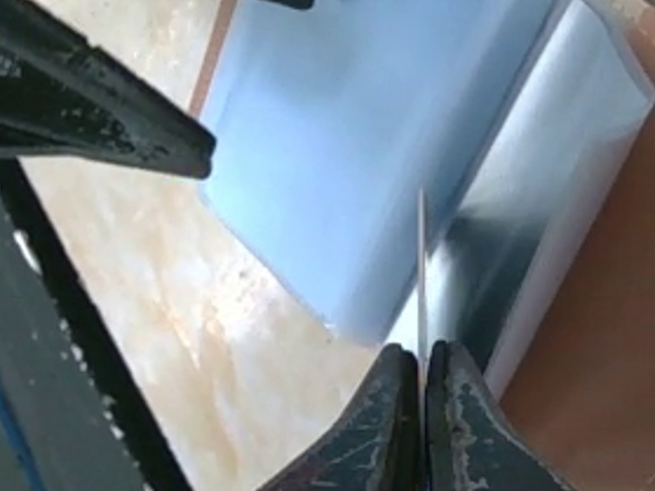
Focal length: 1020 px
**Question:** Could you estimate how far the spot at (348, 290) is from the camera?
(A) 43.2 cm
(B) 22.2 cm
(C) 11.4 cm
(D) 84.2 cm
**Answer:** (B)

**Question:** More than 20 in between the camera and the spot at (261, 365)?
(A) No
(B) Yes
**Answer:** (A)

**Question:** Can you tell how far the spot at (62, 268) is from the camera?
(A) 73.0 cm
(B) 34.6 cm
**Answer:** (B)

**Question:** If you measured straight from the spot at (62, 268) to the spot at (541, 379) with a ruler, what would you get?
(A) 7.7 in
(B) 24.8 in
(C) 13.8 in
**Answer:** (A)

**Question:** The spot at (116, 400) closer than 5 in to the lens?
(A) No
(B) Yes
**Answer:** (A)

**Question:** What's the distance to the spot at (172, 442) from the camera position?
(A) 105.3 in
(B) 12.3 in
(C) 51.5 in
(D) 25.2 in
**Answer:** (B)

